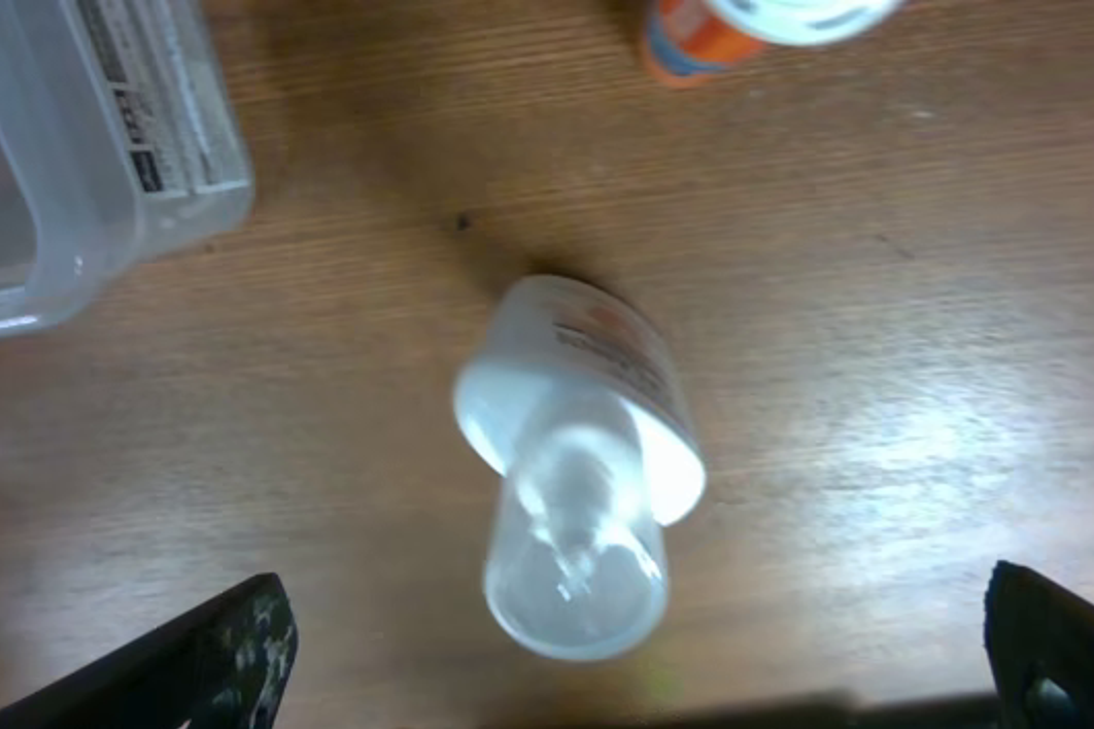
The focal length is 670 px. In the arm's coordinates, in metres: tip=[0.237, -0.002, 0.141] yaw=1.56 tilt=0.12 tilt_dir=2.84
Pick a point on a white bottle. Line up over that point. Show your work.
White bottle: at (569, 404)
Going straight down, the gripper lands at: (608, 546)
Gap right in the picture ≈ -0.007 m
Gap up in the picture ≈ 0.013 m
Picture right, in the arm's axes = (cos(yaw), sin(yaw)) = (cos(1.56), sin(1.56)) = (0.011, 1.000)
Picture up, in the arm's axes = (-sin(yaw), cos(yaw)) = (-1.000, 0.011)
Move = gap right × picture right + gap up × picture up = -0.007 × (0.011, 1.000) + 0.013 × (-1.000, 0.011) = (-0.013, -0.007) m
Goal = tip + move = (0.237, -0.002) + (-0.013, -0.007) = (0.224, -0.009) m
Length of the move = √((-0.013)² + (-0.007)²) = 0.015 m
Already lined up (within 0.02 m)? 0.015 < 0.02, so yes
